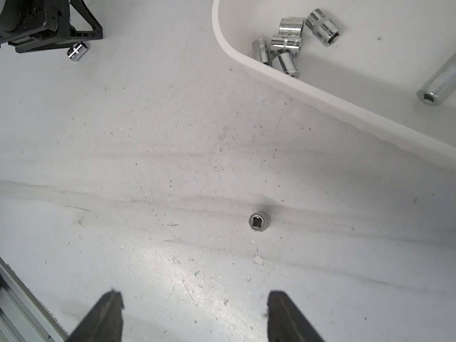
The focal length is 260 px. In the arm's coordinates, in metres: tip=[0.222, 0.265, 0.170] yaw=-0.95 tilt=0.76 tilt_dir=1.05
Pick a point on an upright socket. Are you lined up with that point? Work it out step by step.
Upright socket: pixel (260, 221)
Going straight down, the gripper lands at: (261, 253)
Gap right in the picture ~ 0.004 m
Gap up in the picture ~ 0.027 m
Picture right, in the arm's axes = (cos(yaw), sin(yaw)) = (cos(-0.95), sin(-0.95)) = (0.582, -0.813)
Picture up, in the arm's axes = (-sin(yaw), cos(yaw)) = (0.813, 0.582)
Move = gap right * picture right + gap up * picture up = 0.004 * (0.582, -0.813) + 0.027 * (0.813, 0.582) = (0.024, 0.012) m
New position = tip + move = (0.222, 0.265) + (0.024, 0.012) = (0.246, 0.277) m
Length of the move = sqrt(0.024**2 + 0.012**2) = 0.027 m
Lined up (within 0.02 m)? 0.027 >= 0.02, so no
